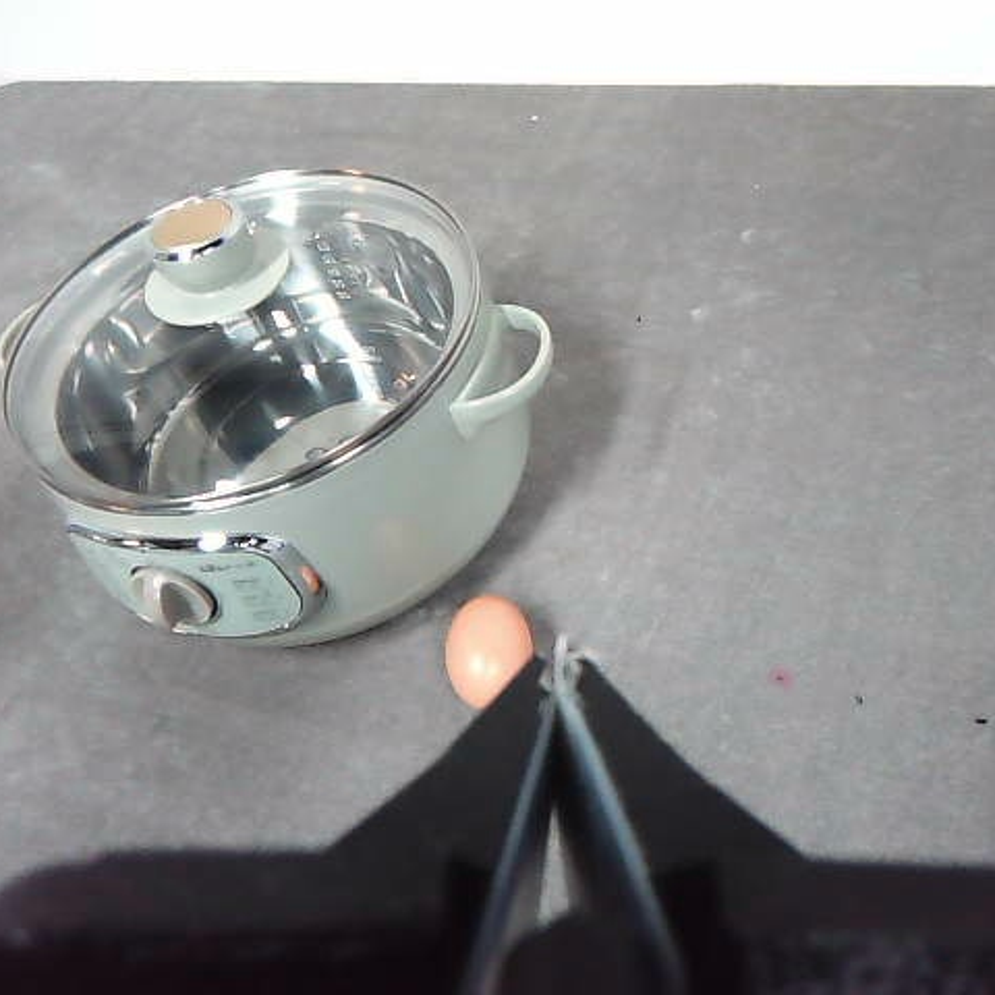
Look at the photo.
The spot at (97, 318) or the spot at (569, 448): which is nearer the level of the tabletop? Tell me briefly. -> It's the spot at (569, 448).
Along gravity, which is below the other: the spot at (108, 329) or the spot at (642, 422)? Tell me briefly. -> The spot at (642, 422) is lower.
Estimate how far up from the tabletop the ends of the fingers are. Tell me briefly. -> I'd estimate 301 millimetres.
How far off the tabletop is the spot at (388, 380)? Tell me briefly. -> Its height is 38 millimetres.
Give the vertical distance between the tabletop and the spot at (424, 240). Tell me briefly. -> Its height is 124 millimetres.
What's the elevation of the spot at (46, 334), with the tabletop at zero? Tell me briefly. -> Its height is 129 millimetres.
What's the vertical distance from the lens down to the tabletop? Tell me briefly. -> The camera is at 421 millimetres.
